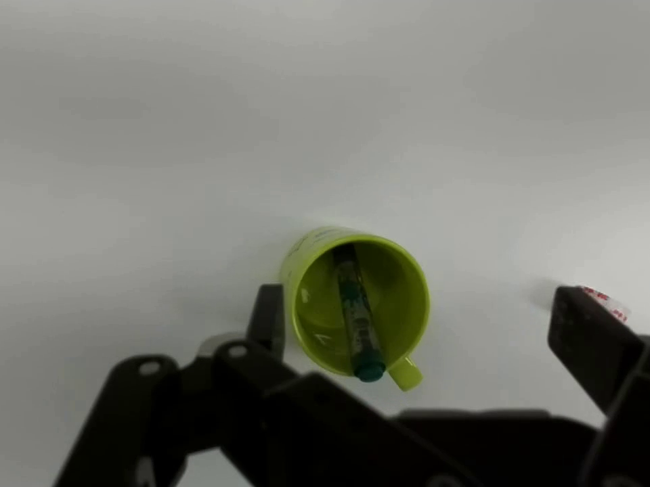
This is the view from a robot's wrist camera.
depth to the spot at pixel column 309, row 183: 37.1 centimetres
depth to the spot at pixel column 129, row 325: 36.1 centimetres
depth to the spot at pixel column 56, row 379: 35.7 centimetres
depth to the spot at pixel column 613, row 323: 13.0 centimetres
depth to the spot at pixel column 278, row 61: 35.8 centimetres
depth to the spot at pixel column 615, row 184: 40.9 centimetres
